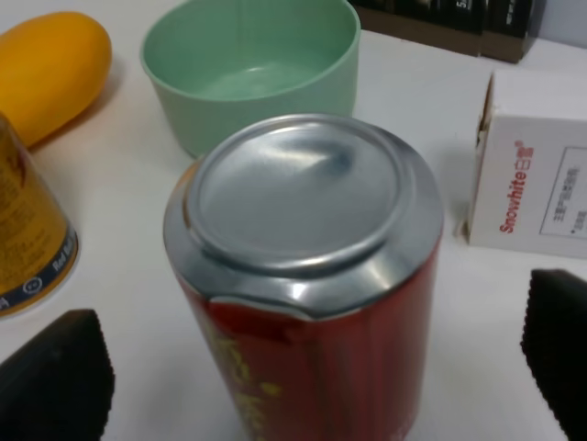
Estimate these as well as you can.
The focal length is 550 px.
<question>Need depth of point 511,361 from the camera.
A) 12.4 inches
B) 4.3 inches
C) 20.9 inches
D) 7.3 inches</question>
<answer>D</answer>
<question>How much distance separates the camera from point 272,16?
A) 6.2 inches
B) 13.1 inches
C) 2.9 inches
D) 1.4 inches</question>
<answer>B</answer>
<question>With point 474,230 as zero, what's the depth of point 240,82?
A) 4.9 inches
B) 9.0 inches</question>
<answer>A</answer>
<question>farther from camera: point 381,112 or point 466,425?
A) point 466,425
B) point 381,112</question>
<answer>B</answer>
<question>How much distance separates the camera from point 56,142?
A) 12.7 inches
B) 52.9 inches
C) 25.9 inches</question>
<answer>A</answer>
